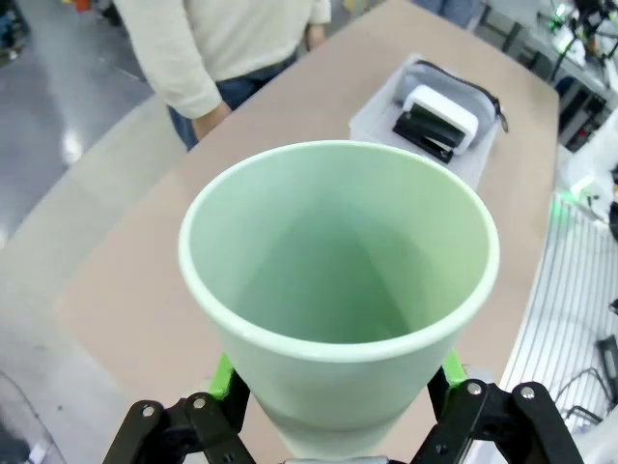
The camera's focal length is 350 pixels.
What's the range from the camera to point x=449, y=263? A rough figure will do. -> approx. 11cm
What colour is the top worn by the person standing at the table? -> Cream or off-white
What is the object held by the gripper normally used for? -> Holding drinks
Distance of point x=208, y=206 from camera < 20cm? (yes/no) -> yes
which of the pale green cup @ x=339, y=289 and point x=110, y=434 does the camera see from farther away -> point x=110, y=434
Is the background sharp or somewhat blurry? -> Somewhat blurry
